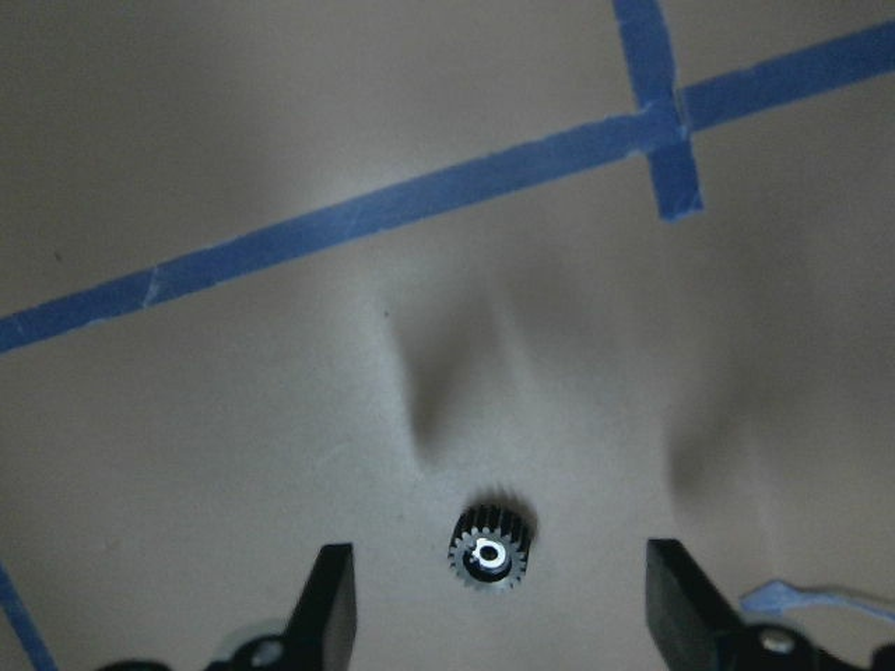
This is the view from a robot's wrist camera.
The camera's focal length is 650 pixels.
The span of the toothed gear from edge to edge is 21 millimeters.
